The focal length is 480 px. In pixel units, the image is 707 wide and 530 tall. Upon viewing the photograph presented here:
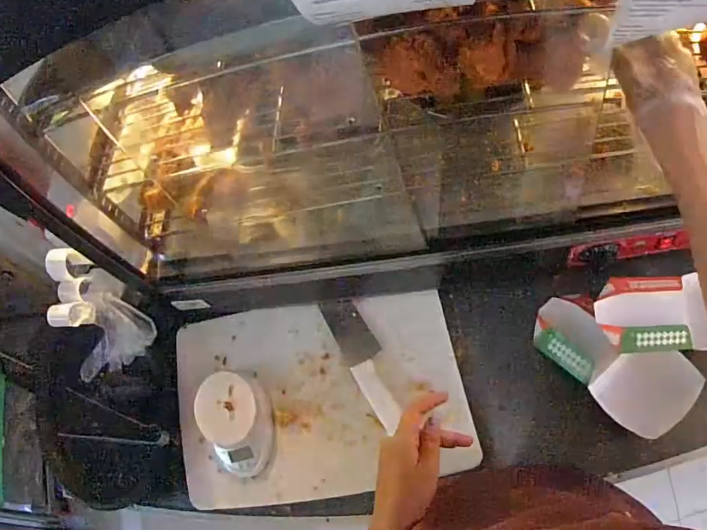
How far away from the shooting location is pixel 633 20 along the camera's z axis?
0.628 feet

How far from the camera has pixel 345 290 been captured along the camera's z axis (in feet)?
2.295

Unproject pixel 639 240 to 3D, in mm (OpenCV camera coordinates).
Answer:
(359, -27, 524)

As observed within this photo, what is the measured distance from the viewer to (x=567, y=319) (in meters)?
0.574

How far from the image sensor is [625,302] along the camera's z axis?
523mm

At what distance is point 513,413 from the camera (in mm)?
575

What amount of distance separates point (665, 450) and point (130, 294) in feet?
2.549

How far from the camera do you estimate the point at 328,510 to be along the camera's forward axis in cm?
57.4

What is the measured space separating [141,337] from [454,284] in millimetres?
483

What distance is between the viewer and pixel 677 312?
0.495 metres

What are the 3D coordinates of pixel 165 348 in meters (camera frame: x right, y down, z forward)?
(-0.298, 0.130, 0.693)

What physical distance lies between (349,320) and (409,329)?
89 millimetres

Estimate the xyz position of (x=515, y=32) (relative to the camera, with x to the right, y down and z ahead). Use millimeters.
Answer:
(142, -219, 389)

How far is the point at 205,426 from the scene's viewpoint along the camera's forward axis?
0.629m

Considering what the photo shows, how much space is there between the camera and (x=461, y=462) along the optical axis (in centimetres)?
54.4
